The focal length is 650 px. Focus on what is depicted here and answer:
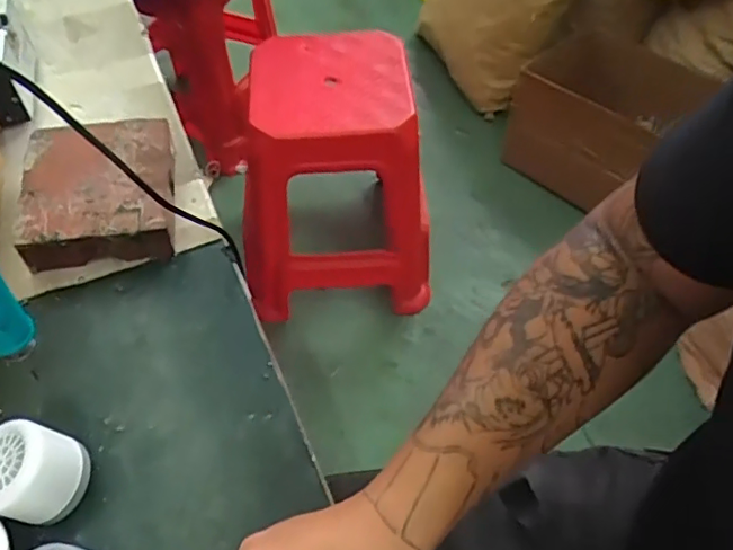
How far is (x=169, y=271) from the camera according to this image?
56.4 cm

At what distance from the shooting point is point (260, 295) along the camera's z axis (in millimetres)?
1395

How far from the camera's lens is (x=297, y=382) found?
134.8 cm

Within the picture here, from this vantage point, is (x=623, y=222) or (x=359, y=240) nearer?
(x=623, y=222)

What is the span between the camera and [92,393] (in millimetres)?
494

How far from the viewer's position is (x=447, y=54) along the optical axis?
2028mm

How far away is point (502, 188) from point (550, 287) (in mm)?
1254

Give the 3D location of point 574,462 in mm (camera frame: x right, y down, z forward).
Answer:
(168, 151, 540)

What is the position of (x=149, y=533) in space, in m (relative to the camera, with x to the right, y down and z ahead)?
(-0.147, 0.176, 0.433)

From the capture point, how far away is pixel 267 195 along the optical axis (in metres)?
1.224

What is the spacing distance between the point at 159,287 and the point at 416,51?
1763 mm

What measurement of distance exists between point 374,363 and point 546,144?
639mm

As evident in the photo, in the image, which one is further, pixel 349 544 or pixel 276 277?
pixel 276 277

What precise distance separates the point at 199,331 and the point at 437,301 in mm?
981

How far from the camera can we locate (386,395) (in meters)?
1.322

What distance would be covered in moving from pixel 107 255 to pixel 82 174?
0.265 ft

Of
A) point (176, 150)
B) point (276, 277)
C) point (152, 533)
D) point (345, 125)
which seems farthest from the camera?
point (276, 277)

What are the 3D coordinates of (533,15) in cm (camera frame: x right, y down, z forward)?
(46.1, -72.1, 184.7)

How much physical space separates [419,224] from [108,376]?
953 mm

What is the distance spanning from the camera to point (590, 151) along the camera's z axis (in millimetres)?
1484

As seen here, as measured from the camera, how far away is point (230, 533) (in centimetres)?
43.2

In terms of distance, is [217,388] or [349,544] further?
[217,388]

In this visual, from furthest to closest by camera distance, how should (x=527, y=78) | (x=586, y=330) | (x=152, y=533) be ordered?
1. (x=527, y=78)
2. (x=152, y=533)
3. (x=586, y=330)
